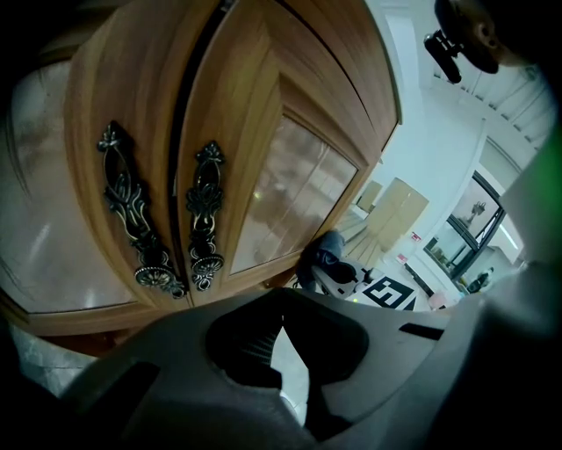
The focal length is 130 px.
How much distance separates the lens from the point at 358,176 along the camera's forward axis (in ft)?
0.64

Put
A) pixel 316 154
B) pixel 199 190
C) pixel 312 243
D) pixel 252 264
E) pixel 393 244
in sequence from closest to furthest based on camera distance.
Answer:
pixel 199 190, pixel 316 154, pixel 252 264, pixel 312 243, pixel 393 244

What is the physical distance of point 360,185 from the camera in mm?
214

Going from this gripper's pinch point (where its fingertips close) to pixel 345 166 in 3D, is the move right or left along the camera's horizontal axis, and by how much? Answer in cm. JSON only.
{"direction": "right", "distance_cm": 7.6}

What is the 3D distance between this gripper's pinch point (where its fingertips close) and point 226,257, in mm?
66

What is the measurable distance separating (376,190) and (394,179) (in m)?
0.33

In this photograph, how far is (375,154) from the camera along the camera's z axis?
174mm

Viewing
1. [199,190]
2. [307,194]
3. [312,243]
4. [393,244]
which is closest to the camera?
[199,190]

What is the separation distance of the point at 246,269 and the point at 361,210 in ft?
7.38

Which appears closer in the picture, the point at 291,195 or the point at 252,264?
the point at 291,195

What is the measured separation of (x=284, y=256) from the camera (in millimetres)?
229

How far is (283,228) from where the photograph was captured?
6.43 inches

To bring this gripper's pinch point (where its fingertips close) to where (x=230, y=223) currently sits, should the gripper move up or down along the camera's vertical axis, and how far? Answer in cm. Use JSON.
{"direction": "up", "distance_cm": 5.2}

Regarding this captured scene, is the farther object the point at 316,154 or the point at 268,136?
the point at 316,154

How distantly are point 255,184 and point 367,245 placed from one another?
1.72 meters

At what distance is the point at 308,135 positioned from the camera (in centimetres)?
9.2

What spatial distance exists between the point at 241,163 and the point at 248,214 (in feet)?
0.15

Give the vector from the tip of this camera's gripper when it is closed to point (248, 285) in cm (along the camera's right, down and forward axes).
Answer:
(-6.3, 5.1, 9.5)

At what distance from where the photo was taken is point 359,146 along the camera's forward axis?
132 millimetres

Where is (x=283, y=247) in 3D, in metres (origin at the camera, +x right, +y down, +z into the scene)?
(0.002, 0.038, 0.200)

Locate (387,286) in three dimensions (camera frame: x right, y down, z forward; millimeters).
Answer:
(142, 87, 141)

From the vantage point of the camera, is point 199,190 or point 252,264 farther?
point 252,264

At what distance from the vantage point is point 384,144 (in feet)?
0.60

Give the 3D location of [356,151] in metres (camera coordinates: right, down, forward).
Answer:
(0.090, -0.086, 0.138)

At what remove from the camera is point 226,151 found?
0.199 ft

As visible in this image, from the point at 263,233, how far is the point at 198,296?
112mm

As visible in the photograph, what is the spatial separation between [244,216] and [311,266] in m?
0.21
